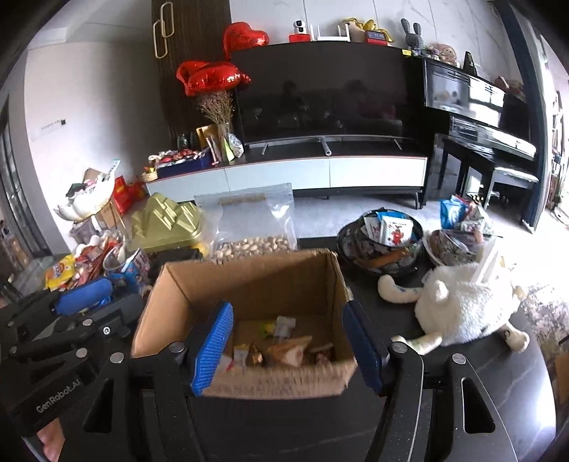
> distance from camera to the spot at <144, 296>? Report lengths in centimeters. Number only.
36.9
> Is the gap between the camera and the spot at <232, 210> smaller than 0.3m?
No
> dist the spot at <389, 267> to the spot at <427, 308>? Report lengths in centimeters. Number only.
12.4
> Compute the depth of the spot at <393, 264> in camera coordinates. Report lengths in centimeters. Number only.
39.6
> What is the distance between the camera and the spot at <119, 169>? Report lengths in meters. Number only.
2.009
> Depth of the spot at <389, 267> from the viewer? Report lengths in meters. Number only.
0.400
